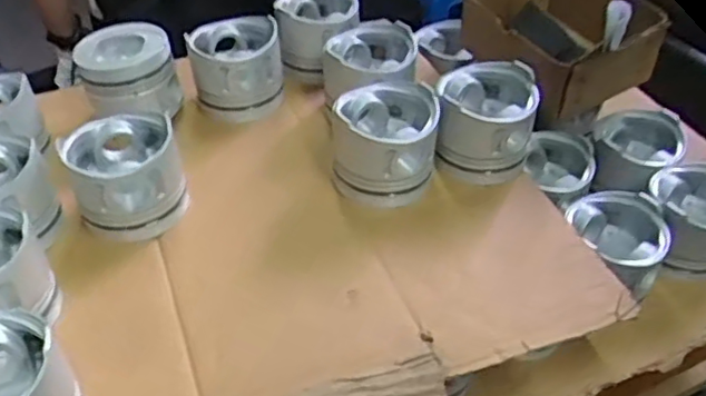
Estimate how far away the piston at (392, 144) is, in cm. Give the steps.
Endpoints: (387, 81), (387, 207)
True span ≈ 13.0 cm
Span in pixels = 207 - 81 = 126 px
Focal length ≈ 710 px
Depth = focal length · true span / span in pixels = 710 · 13.0 / 126 = 73.3 cm
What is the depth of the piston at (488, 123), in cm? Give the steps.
Endpoints: (488, 61), (488, 184)
True span ≈ 12.9 cm
Span in pixels = 184 - 61 = 123 px
Depth = focal length · true span / span in pixels = 710 · 12.9 / 123 = 74.5 cm
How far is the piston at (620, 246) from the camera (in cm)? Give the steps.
Endpoints: (572, 202), (649, 291)
True span ≈ 12.3 cm
Span in pixels = √((649 - 572)² + (291 - 202)²) = 118 px
Depth = focal length · true span / span in pixels = 710 · 12.3 / 118 = 74.0 cm
